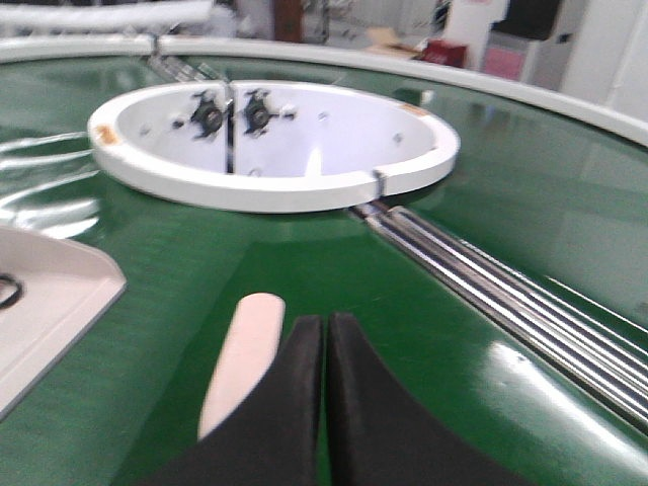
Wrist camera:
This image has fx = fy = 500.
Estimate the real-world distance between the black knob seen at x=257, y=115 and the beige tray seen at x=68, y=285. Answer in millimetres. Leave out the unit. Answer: 722
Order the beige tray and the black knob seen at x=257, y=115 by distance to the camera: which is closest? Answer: beige tray
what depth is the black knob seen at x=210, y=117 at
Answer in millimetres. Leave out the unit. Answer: 1067
